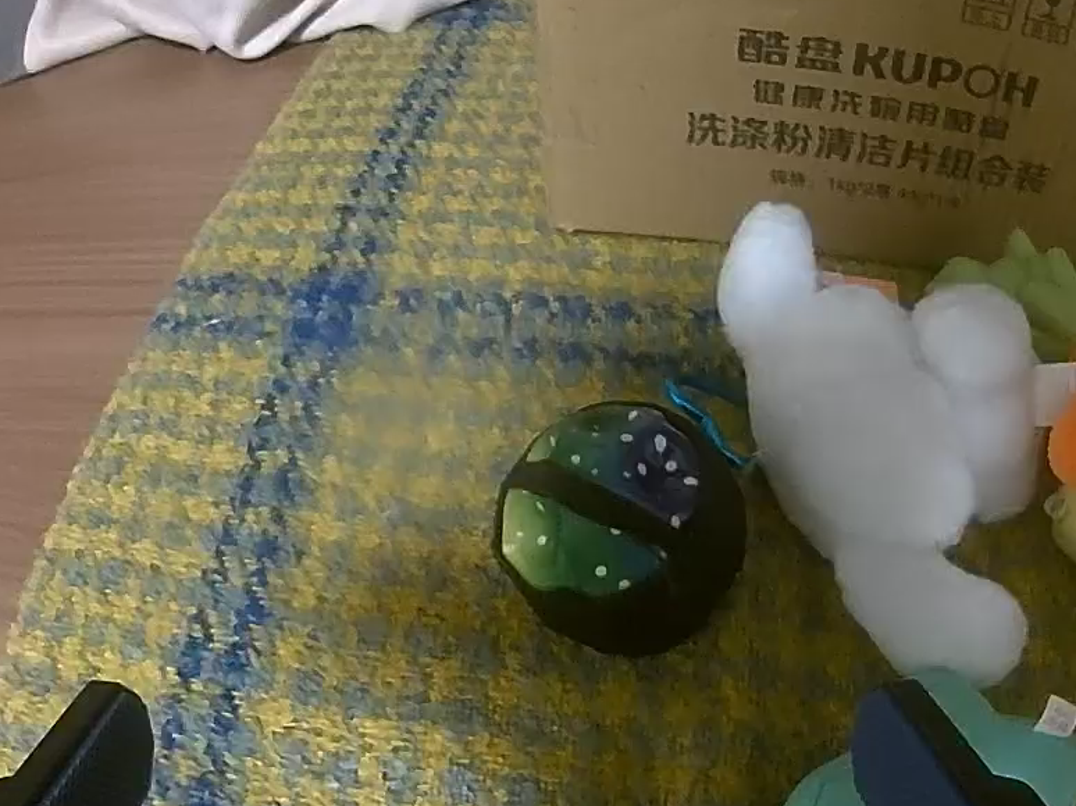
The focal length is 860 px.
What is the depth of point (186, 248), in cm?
36.0
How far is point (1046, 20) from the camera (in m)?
0.204
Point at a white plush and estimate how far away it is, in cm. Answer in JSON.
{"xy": [872, 459], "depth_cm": 20.5}
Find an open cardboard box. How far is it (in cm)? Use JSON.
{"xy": [861, 56], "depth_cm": 23.6}
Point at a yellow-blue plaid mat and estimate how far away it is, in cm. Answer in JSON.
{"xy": [371, 474], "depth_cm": 27.0}
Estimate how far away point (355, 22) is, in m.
0.471
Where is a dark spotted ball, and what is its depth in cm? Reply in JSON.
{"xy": [624, 530], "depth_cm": 18.8}
